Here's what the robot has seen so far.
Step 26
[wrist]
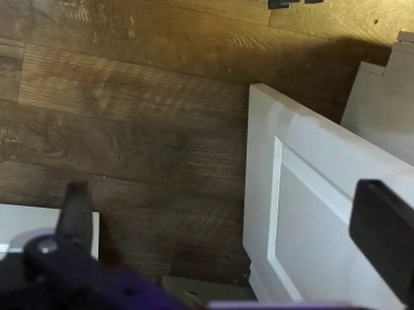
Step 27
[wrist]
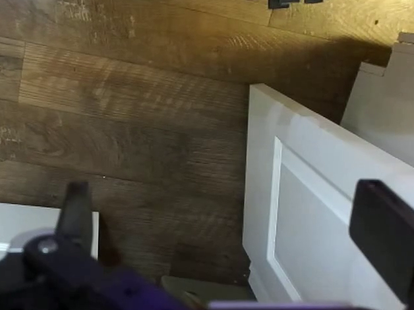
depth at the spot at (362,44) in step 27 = 125 centimeters
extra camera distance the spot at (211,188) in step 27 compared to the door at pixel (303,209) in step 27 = 36 centimeters
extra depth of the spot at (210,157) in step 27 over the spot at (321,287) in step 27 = 37 centimeters
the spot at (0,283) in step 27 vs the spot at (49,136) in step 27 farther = the spot at (49,136) in step 27
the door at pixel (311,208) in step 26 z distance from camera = 91 centimeters
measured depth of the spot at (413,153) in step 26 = 103 centimeters
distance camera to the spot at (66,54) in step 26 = 111 centimeters
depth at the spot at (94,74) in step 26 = 114 centimeters
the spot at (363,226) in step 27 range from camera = 16 centimeters
